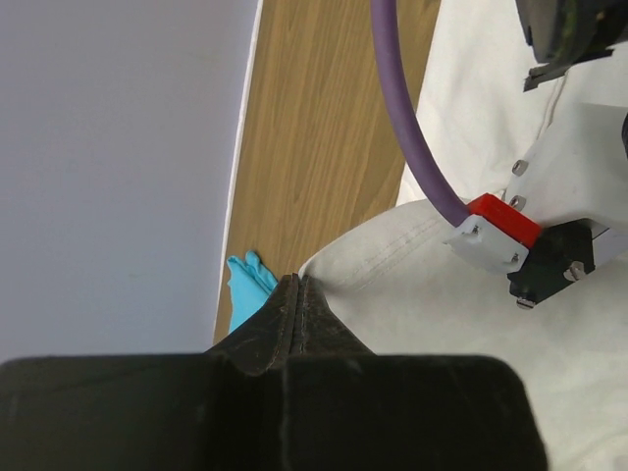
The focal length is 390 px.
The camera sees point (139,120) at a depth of 442 millimetres.
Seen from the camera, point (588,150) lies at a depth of 104 millimetres.
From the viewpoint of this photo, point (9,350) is 490 millimetres away.
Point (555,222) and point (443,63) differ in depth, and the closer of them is point (555,222).
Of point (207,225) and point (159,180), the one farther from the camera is point (207,225).
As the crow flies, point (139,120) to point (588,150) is 453 millimetres.
